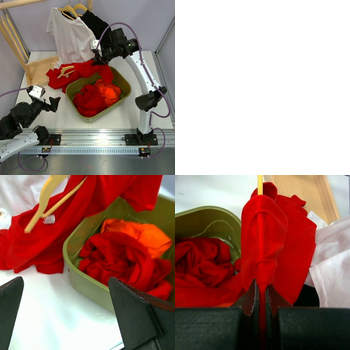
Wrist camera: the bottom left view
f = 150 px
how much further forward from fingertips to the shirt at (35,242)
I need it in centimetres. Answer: About 18.0 cm.
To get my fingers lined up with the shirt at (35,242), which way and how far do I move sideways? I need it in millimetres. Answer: Left: 81 mm.
